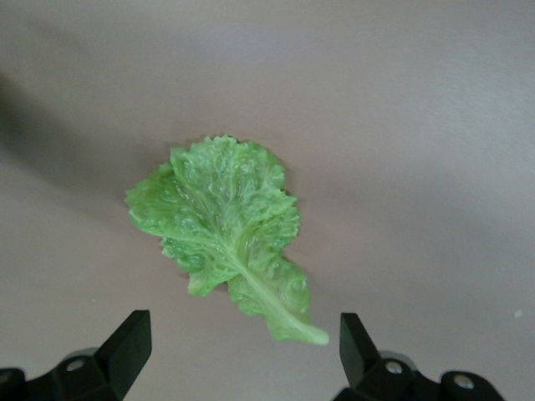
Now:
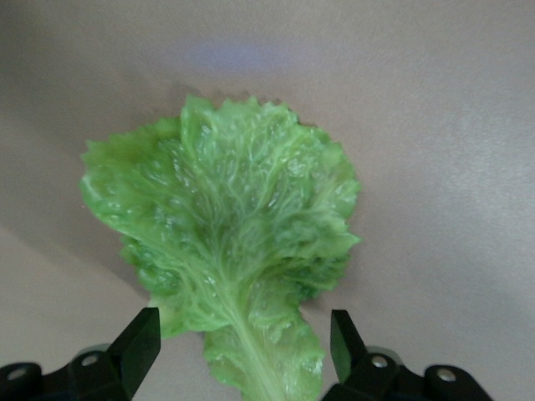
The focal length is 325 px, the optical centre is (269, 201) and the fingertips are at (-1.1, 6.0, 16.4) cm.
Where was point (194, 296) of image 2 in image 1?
[213, 263]
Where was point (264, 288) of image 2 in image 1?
[254, 246]
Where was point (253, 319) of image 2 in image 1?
[251, 266]
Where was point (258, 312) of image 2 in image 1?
[253, 261]
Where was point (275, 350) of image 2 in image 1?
[271, 281]
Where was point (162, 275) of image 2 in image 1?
[192, 258]
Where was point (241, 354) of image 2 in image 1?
[251, 289]
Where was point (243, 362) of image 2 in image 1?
[254, 293]
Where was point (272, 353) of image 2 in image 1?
[270, 284]
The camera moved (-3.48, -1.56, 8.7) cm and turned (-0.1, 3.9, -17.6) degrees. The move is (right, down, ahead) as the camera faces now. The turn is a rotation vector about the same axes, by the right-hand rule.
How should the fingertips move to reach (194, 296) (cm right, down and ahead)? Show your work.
In image 1: (213, 263)
Lens distortion: small
With the camera's turn undone = (213, 263) rotated by (0.1, -3.9, 17.6) degrees = (174, 240)
Shift in y = 240 − 296 = -56 px
Pixels from centre = 240 − 201 = 39 px
Depth = (focal length × move down − pixels from centre × move ahead) ÷ shift = (325 × (-1.56) − 39 × 8.7) ÷ (-56) = (-507 − 339.3) ÷ (-56) = -846.3 ÷ (-56) = 15.1 cm
Right of the camera = (x − centre x) × depth ÷ focal length = (194 − 269) × 15.1 ÷ 325 = -3.5 cm
Down from the camera = (y − centre y) × depth ÷ focal length = (296 − 201) × 15.1 ÷ 325 = 4.4 cm
Offset = (right, down, depth) − fingertips = (-3.5, 4.4, 15.1) − (-1.1, 6.0, 16.4) = (-2.4, -1.6, -1.3) cm
Between the fingers? maybe
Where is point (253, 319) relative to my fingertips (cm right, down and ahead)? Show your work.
In image 1: (251, 266)
Lens distortion: small
With the camera's turn undone = (251, 266) rotated by (0.1, -3.9, 17.6) degrees = (210, 254)
Shift in y = 254 − 319 = -65 px
Pixels from centre = 254 − 201 = 53 px
Depth = (focal length × move down − pixels from centre × move ahead) ÷ shift = (325 × (-1.56) − 53 × 8.7) ÷ (-65) = (-507 − 461.1) ÷ (-65) = -968.1 ÷ (-65) = 14.9 cm
Right of the camera = (x − centre x) × depth ÷ focal length = (253 − 269) × 14.9 ÷ 325 = -0.7 cm
Down from the camera = (y − centre y) × depth ÷ focal length = (319 − 201) × 14.9 ÷ 325 = 5.4 cm
Offset = (right, down, depth) − fingertips = (-0.7, 5.4, 14.9) − (-1.1, 6.0, 16.4) = (0.4, -0.6, -1.5) cm
Between the fingers? yes
